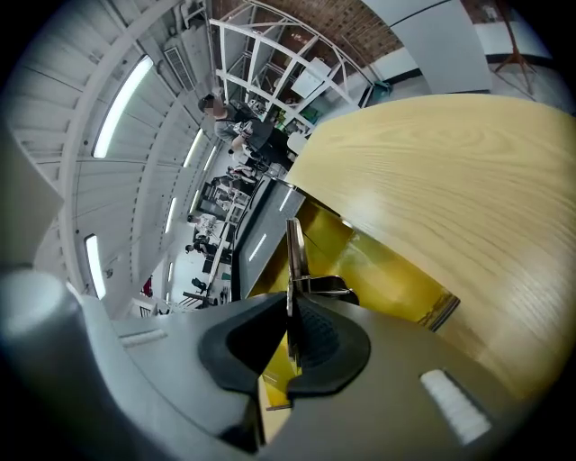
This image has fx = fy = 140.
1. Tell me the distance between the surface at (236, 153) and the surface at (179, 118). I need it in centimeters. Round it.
Approximately 591 cm
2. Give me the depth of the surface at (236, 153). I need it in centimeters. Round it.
Approximately 1051 cm
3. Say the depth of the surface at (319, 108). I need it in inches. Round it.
Approximately 148 in
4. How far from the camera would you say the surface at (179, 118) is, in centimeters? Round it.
Approximately 476 cm
